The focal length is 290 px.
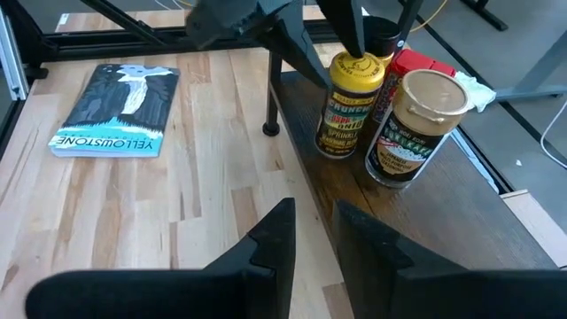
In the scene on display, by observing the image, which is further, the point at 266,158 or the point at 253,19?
the point at 266,158

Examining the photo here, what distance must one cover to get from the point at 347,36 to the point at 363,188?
0.15m

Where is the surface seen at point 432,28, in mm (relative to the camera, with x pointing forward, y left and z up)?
(2461, -1231, 1143)

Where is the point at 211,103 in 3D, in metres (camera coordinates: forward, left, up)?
(0.528, 0.144, 0.107)

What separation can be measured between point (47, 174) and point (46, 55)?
0.29 meters

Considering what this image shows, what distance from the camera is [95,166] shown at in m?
0.43

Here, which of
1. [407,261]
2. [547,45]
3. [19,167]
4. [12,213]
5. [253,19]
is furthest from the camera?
[547,45]

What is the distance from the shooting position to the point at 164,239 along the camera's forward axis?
0.37 metres

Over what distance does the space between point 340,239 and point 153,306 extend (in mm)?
68

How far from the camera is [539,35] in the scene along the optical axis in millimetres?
2549

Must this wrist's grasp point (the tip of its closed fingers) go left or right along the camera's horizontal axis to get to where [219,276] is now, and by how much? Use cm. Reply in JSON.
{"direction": "left", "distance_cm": 1.9}

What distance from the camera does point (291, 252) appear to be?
8.3cm

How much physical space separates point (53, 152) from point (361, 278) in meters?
0.51

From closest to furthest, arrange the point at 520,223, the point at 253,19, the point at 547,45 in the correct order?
the point at 253,19 → the point at 520,223 → the point at 547,45

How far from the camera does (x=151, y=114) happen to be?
0.49 metres

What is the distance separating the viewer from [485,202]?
0.31 metres

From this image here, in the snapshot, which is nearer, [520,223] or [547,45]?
[520,223]

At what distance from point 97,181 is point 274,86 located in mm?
288

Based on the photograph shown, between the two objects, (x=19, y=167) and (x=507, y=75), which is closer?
(x=19, y=167)

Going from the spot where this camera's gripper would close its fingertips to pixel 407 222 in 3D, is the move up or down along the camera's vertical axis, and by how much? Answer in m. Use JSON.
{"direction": "down", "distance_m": 0.043}

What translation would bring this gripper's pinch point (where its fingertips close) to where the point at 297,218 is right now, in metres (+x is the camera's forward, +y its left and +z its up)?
(0.296, 0.000, -0.062)

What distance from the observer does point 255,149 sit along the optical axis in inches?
18.59

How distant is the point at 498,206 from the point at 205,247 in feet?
1.13

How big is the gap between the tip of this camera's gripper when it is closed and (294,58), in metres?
0.14

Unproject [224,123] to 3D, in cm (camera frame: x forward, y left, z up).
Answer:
(50.0, 11.4, 6.6)

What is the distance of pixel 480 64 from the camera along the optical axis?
2182 millimetres

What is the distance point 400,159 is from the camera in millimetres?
277
